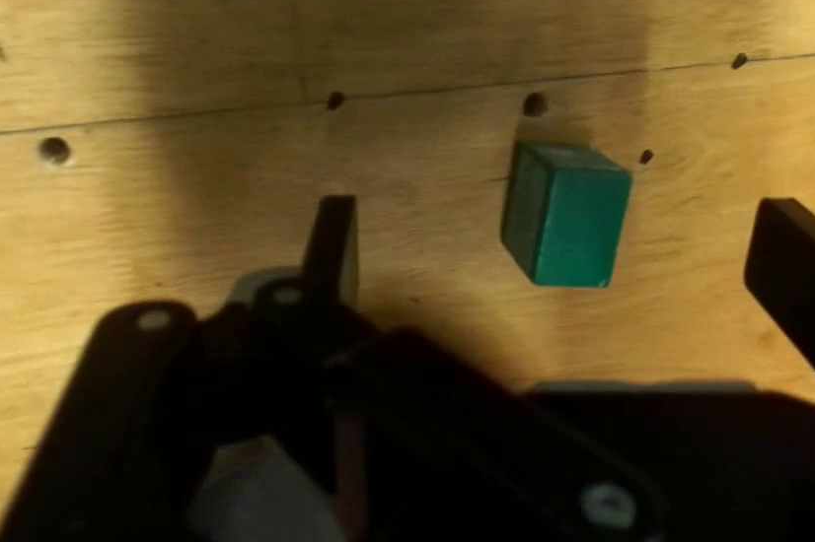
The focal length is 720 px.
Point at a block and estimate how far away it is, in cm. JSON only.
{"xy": [580, 227], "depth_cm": 23.0}
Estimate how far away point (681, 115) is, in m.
0.262
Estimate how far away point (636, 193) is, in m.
0.267
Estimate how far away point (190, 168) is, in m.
0.236
